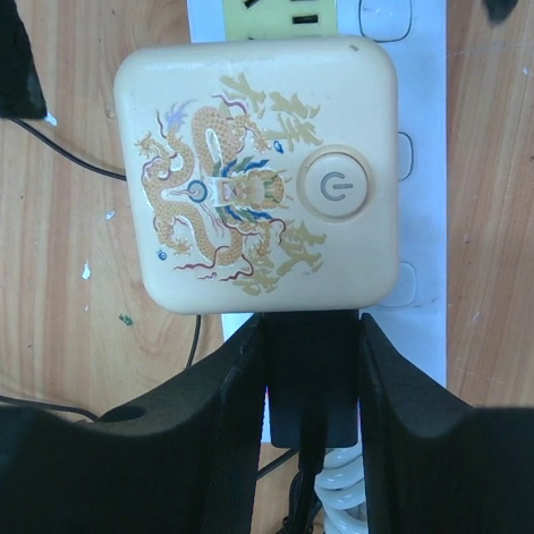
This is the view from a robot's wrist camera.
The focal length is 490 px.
**Left or right of the claw is the white power strip? Reply in plain English.**
Right!

**the depth at the white power strip? Reply in plain English.**
Depth: 14.4 cm.

